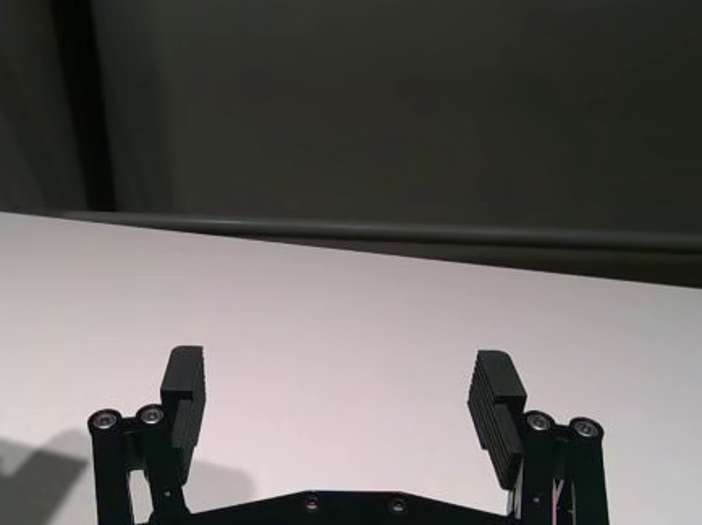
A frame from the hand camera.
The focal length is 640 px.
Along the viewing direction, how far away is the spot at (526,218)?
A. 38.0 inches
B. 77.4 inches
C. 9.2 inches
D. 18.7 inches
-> A
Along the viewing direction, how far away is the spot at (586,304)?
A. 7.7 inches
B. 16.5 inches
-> B
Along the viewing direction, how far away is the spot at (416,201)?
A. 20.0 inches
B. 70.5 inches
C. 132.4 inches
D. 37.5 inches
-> D
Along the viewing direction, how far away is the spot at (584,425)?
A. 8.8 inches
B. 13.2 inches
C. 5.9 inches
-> C
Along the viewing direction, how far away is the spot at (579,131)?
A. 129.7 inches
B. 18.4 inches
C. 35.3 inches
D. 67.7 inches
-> C
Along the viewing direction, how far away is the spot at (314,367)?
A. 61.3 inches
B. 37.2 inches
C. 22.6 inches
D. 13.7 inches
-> D
